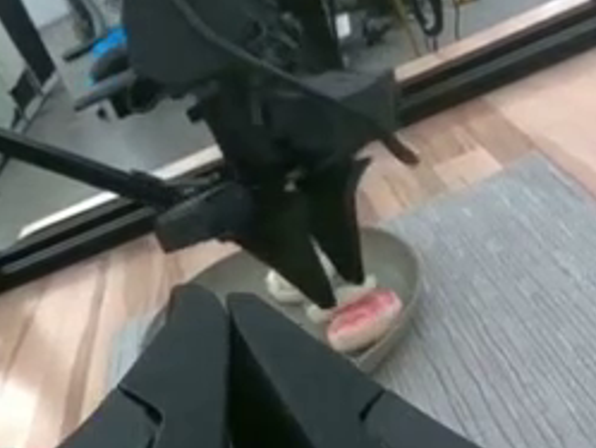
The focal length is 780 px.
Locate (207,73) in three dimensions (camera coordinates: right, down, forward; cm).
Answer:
(-4.8, -7.9, 40.4)

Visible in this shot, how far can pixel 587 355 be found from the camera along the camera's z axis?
431 millimetres

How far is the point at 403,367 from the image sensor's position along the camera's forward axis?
46.8 cm

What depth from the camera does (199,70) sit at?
0.401 meters

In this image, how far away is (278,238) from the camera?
1.512ft

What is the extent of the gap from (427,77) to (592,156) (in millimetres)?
247

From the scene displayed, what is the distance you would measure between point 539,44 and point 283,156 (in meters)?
0.426

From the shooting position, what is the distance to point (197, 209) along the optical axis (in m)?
0.427

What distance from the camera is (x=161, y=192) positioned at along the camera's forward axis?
30.66 inches

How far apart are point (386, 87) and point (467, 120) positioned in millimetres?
315

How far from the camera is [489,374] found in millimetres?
441

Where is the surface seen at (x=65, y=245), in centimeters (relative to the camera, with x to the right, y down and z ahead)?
(-24.3, 2.3, 78.8)

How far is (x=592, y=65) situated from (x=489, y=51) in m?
0.111

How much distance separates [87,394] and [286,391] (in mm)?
522

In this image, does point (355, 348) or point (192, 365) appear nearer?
point (192, 365)

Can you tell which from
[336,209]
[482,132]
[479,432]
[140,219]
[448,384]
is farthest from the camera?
[140,219]

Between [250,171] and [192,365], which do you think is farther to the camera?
[250,171]

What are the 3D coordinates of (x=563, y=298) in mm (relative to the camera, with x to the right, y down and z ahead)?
(146, 41, 476)

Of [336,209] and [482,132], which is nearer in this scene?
[336,209]

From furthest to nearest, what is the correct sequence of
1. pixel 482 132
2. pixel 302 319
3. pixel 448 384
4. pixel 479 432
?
pixel 482 132 > pixel 302 319 > pixel 448 384 > pixel 479 432

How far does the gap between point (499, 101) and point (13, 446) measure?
51.0cm

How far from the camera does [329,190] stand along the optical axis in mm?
479

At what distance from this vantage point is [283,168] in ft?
1.480
